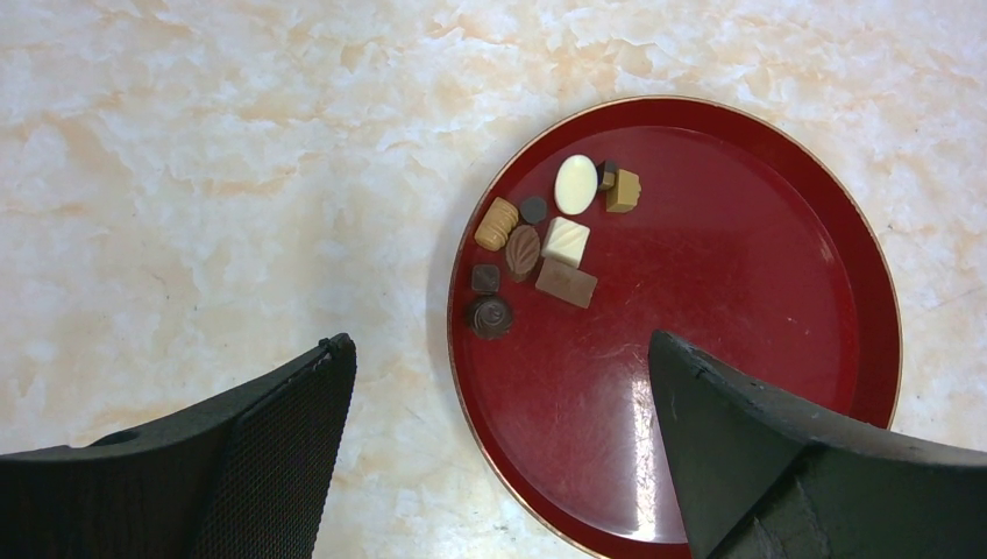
1. Need the left-right offset of the round red plate seen at (745, 349) wrt the fingertips.
Right by 16.7 centimetres
2. How much more must the gripper move forward for its fingers to be level with the round red plate seen at (745, 349)?
Roughly 10.3 centimetres
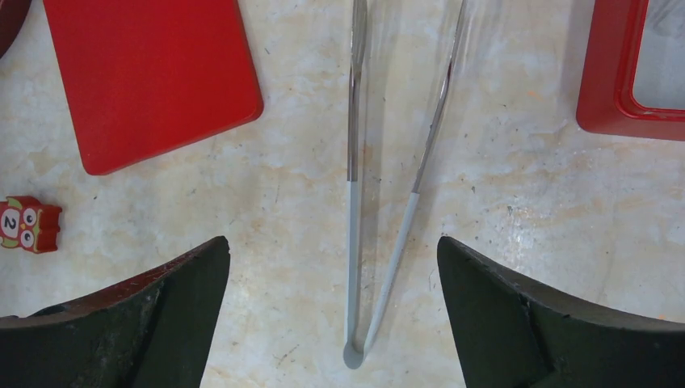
3. Need the left-right offset of the red box seen at (602, 81) wrt the fingertips.
Right by 16.3 centimetres
4. How much more must the gripper move forward for its fingers to be level with the small red owl-patterned packet seen at (27, 223)?
Roughly 12.8 centimetres
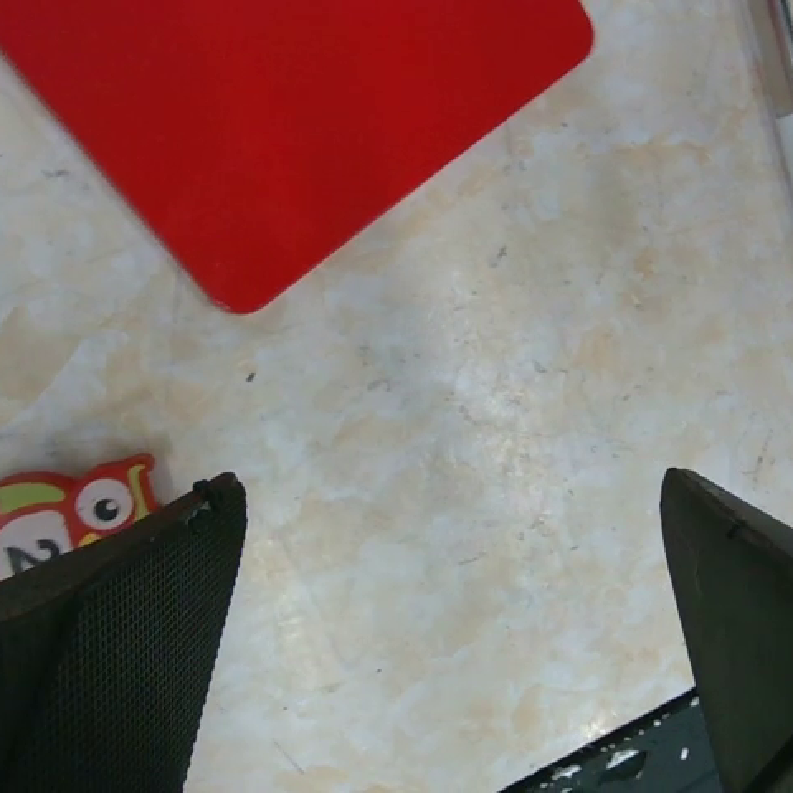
5. Need the left-right offset of the flat red lid seen at (270, 118) wrt the fingertips.
Left by 7.0 centimetres
6. How much more must the gripper move forward for its fingers to be level with the flat red lid seen at (270, 118)?
Roughly 17.4 centimetres
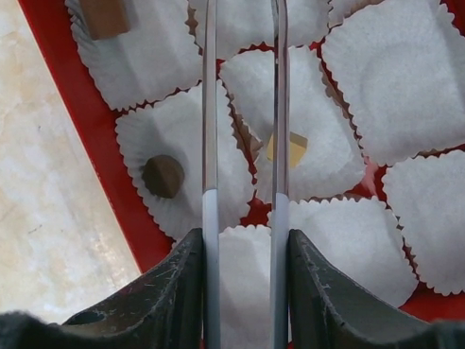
7. Need the left-right offset of the cup seen at (302, 5) wrt the fingertips.
Right by 2.7 centimetres
8. How much more must the gripper move forward for its fingers to be level with the cup seen at (302, 5)?
Roughly 13.1 centimetres
